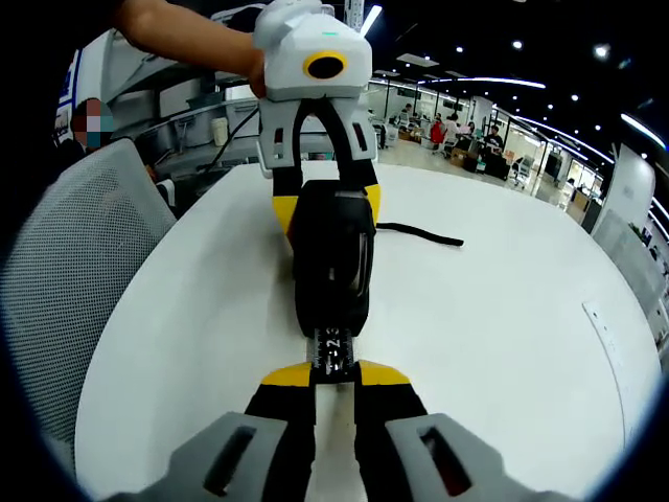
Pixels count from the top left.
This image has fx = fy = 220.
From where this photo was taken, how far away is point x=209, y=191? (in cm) Close to 33.0 centimeters.
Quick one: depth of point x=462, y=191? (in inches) Somewhere near 15.8 inches.
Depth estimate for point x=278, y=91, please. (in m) About 0.120 meters.
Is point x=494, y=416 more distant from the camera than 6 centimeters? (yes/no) yes
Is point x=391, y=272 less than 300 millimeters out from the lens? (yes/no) yes
